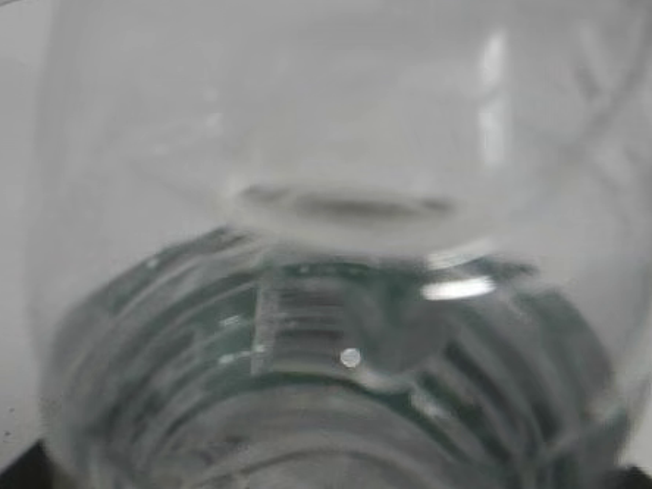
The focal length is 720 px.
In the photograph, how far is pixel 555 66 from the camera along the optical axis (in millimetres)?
382

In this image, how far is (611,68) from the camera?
1.270ft

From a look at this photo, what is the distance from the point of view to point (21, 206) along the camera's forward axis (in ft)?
0.85

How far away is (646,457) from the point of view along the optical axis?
0.534 ft

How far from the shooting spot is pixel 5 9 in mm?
414
